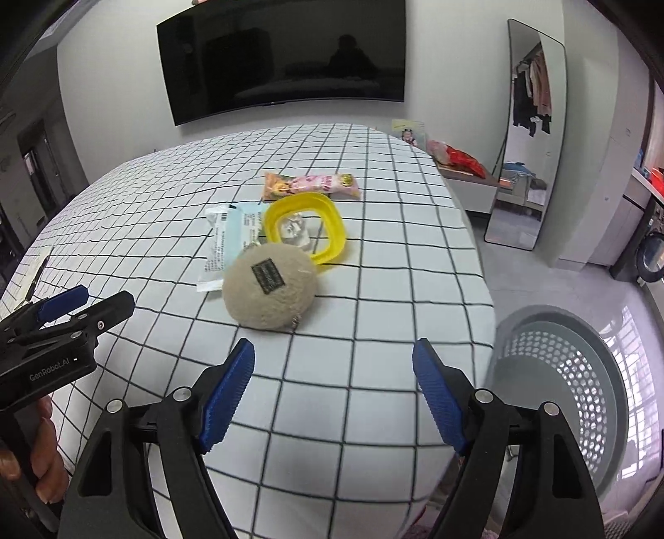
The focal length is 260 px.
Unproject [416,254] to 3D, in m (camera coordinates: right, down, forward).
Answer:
(0.082, -0.028, 0.244)

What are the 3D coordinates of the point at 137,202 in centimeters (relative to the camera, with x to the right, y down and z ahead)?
(-39.6, -16.2, 38.5)

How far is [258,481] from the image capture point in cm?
11.7

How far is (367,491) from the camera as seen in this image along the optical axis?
0.11 metres

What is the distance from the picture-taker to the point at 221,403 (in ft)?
0.24

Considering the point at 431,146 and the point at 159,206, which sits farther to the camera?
the point at 431,146

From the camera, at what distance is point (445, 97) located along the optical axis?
1.00 m

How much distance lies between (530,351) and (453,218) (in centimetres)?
21.3

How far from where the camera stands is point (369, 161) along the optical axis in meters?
0.40

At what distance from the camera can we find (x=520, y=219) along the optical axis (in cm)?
122.9

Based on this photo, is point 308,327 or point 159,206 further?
point 159,206

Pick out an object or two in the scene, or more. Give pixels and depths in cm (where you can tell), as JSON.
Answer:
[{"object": "standing mirror", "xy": [527, 137]}, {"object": "yellow ring-shaped container", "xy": [306, 226]}, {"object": "beige plush ball", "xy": [270, 286], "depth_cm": 16.8}, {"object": "grey perforated bin", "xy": [573, 386]}]

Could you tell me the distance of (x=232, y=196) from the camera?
34.2cm

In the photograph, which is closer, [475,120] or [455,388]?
[455,388]

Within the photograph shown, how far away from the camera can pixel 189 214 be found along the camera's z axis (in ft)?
1.06

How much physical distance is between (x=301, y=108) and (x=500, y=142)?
3.839 feet

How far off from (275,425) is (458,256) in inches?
8.92

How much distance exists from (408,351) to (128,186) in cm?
72.4
